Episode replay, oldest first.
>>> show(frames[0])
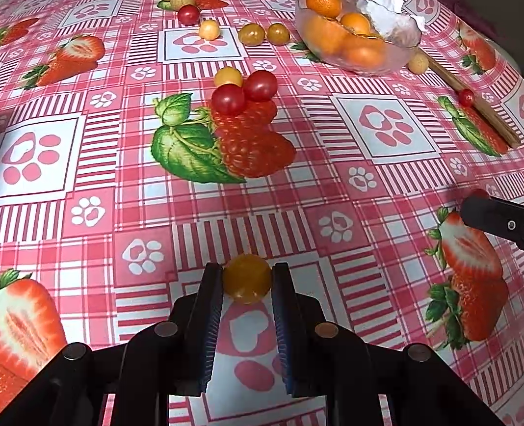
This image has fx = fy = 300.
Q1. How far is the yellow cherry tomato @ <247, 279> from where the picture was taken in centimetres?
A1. 11.6 cm

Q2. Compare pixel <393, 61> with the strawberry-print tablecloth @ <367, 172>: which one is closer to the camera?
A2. The strawberry-print tablecloth @ <367, 172>

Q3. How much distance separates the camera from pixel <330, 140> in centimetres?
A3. 19.0 cm

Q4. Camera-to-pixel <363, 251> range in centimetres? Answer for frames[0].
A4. 15.1 cm

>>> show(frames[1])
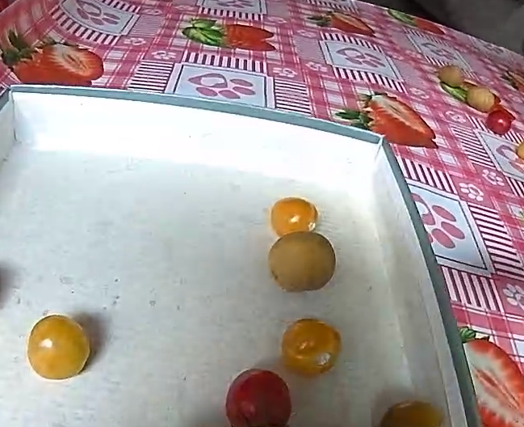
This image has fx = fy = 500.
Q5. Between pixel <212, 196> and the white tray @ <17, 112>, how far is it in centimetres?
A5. 12.0 cm

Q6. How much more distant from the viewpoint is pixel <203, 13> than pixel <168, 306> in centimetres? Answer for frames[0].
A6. 15.2 cm

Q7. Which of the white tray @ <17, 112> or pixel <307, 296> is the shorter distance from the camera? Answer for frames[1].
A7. Pixel <307, 296>

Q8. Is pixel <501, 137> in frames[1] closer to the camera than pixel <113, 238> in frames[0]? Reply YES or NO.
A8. NO

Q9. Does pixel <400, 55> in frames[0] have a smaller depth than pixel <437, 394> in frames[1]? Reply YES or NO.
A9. NO

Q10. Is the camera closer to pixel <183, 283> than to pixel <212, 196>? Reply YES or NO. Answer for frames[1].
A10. YES

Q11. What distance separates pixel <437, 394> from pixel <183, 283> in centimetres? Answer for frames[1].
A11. 11.0 cm

